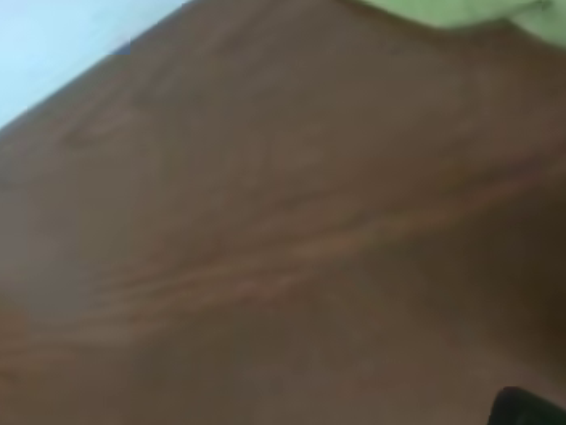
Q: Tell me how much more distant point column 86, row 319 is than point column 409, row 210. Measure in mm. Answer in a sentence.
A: Along the optical axis, point column 86, row 319 lies beyond point column 409, row 210 by 91 millimetres.
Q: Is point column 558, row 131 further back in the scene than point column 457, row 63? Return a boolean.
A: False
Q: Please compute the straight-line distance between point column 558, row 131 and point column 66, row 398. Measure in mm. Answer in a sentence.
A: The Euclidean distance from point column 558, row 131 to point column 66, row 398 measures 346 millimetres.
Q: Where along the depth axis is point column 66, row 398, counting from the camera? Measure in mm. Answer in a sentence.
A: From the lens, point column 66, row 398 is about 353 millimetres away.
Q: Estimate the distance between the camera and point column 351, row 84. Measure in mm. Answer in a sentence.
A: Point column 351, row 84 lies at roughly 360 millimetres from the camera.
